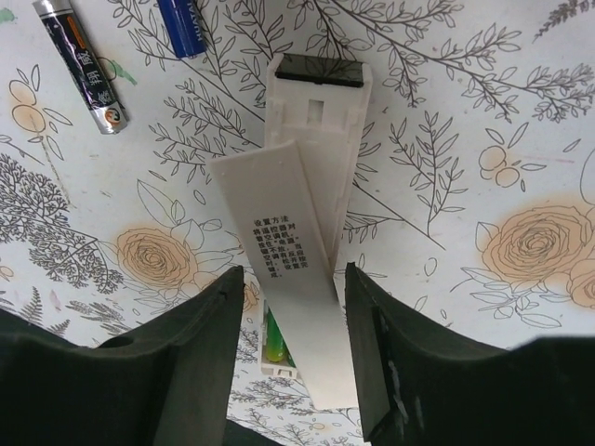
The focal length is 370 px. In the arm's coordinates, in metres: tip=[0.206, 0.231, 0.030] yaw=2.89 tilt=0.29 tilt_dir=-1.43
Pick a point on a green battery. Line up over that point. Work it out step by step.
Green battery: at (275, 344)
Where the gripper would land: (294, 274)
Gap right in the image ≈ -0.009 m
Gap up in the image ≈ -0.042 m
Image right, in the arm's axes = (cos(yaw), sin(yaw)) = (cos(2.89), sin(2.89)) = (-0.969, 0.249)
Image up, in the arm's axes = (-sin(yaw), cos(yaw)) = (-0.249, -0.969)
Move = gap right × image right + gap up × image up = -0.009 × (-0.969, 0.249) + (-0.042) × (-0.249, -0.969) = (0.019, 0.038) m
New position = tip + move = (0.206, 0.231) + (0.019, 0.038) = (0.225, 0.269) m
Distance to move = √(0.019² + 0.038²) = 0.042 m
Lined up before the move (within 0.02 m)? 0.042 ≥ 0.02, so no
